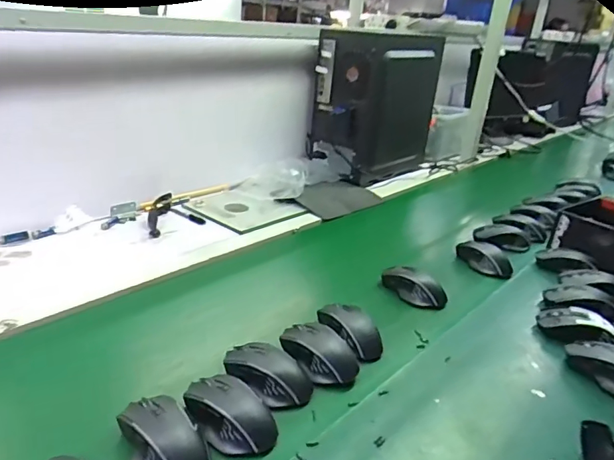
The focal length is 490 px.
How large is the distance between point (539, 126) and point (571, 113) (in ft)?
1.357

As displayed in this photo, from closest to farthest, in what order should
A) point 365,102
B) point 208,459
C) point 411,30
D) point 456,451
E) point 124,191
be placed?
point 208,459
point 456,451
point 124,191
point 365,102
point 411,30

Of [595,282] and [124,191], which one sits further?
[124,191]

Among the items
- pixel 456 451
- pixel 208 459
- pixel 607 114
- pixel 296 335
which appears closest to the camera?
pixel 208 459

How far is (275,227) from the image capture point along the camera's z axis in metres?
1.038

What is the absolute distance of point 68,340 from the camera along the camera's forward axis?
0.732 m

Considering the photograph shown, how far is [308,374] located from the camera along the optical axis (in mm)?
625

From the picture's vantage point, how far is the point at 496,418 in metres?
0.599

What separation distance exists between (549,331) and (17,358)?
790mm

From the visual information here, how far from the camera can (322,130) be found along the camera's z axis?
51.77 inches

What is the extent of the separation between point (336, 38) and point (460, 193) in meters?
0.913

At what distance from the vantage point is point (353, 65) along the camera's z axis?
3.972 feet

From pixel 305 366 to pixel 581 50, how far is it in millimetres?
1856

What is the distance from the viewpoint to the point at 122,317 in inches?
29.92

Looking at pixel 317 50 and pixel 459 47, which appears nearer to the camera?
pixel 317 50

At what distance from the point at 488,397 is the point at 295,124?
2.821 ft

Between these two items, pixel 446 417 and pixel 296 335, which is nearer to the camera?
pixel 446 417

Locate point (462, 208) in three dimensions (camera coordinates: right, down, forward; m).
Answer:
(0.593, -0.083, 1.937)

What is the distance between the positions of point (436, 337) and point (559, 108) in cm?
171.7

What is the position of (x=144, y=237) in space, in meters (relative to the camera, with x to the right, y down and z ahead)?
(-0.318, 0.015, 0.947)

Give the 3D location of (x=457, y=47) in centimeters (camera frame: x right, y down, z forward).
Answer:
(52.1, -63.7, 175.6)

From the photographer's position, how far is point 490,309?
798 mm

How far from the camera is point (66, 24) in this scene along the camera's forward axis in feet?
3.207
